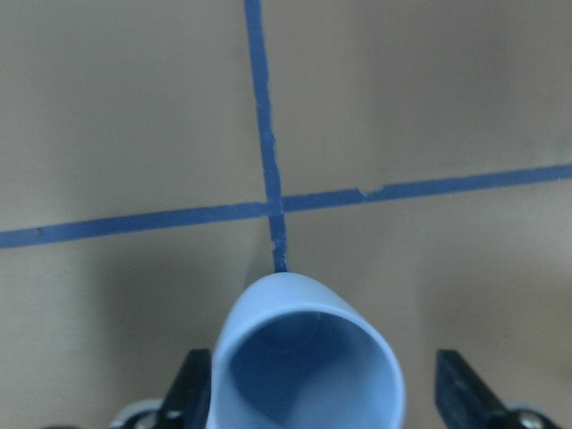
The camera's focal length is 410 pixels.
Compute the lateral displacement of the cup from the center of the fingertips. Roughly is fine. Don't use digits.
Six millimetres left.
